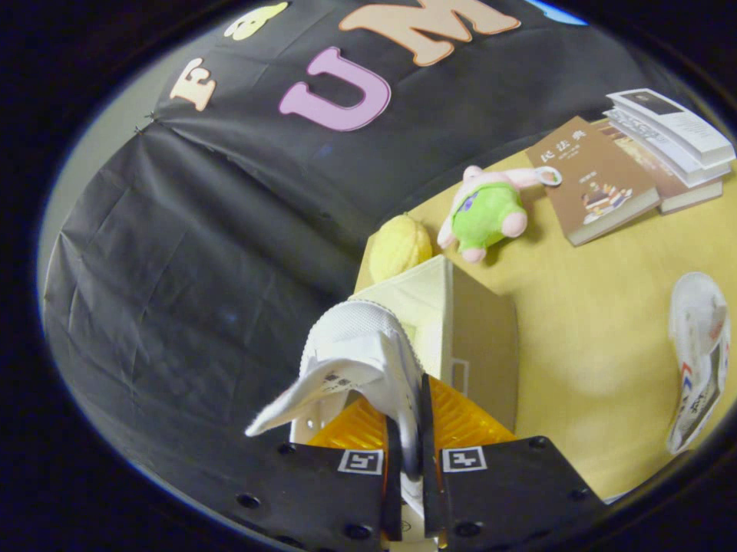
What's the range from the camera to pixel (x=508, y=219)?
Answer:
12.3 inches
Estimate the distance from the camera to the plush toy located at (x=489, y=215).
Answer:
13.2 inches
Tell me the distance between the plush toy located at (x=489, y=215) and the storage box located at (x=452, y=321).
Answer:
8.9 inches
